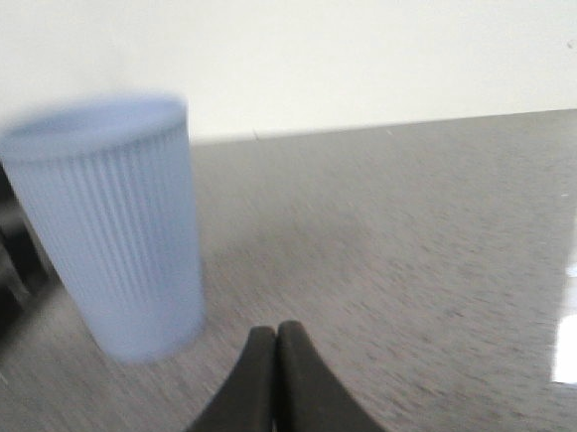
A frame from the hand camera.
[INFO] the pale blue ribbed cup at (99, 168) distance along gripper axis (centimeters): 8.3
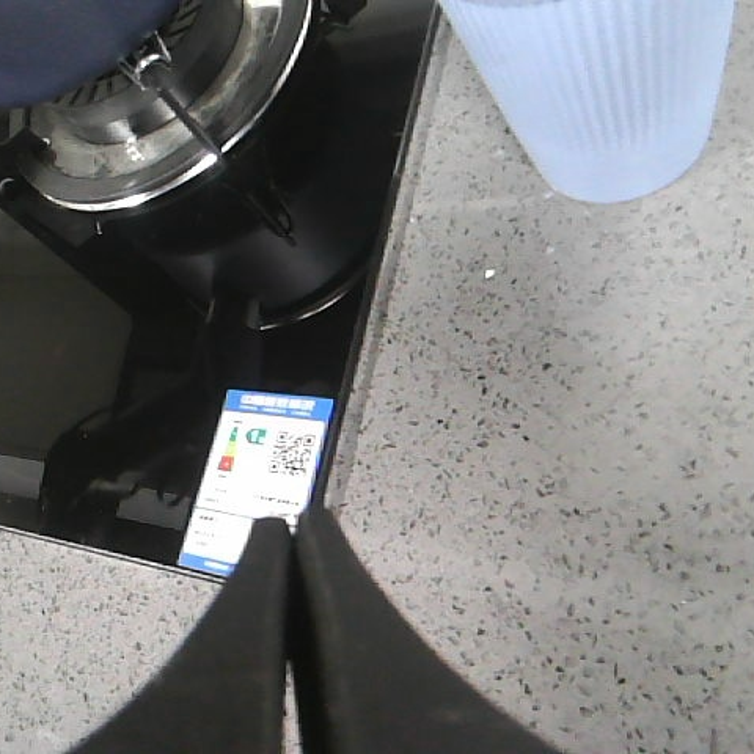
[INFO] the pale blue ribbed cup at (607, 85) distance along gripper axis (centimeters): 11.2
